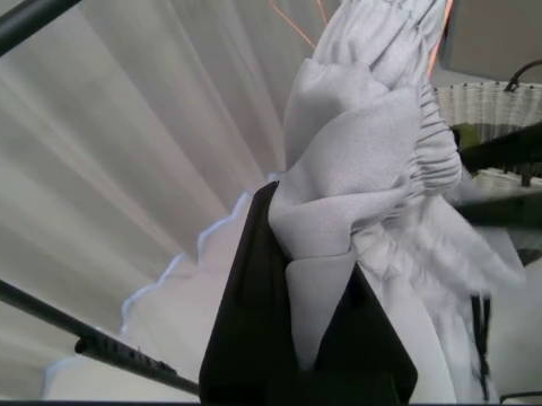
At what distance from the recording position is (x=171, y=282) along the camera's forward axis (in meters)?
1.477

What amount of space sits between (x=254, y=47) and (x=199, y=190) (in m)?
0.556

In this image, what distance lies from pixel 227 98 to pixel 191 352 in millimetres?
900

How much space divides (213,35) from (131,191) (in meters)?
0.572

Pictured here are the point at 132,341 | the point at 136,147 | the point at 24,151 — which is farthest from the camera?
the point at 132,341

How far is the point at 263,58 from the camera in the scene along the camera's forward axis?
1299mm

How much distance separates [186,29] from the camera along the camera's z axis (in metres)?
1.081

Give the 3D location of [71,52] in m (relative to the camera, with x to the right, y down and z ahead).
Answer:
(-0.514, -0.389, 0.919)

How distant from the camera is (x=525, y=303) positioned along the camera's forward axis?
3.533ft

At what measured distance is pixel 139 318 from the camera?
142.1 centimetres

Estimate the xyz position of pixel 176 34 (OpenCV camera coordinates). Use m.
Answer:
(-0.277, -0.496, 1.064)

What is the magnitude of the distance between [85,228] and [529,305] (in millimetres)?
1368

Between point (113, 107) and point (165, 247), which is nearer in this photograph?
point (113, 107)

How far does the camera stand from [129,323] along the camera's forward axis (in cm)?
142.6

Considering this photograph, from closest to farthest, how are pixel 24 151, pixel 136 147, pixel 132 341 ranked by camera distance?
pixel 24 151 < pixel 136 147 < pixel 132 341

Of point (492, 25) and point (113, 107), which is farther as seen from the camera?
point (492, 25)

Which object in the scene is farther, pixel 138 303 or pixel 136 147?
pixel 138 303

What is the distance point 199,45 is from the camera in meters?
1.127

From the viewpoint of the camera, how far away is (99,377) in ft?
4.312

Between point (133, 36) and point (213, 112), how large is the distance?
14.34 inches

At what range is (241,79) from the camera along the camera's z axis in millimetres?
1282

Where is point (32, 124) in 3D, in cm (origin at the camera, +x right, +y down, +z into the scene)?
(-62.8, -20.7, 93.2)

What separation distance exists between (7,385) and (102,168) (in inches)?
33.77
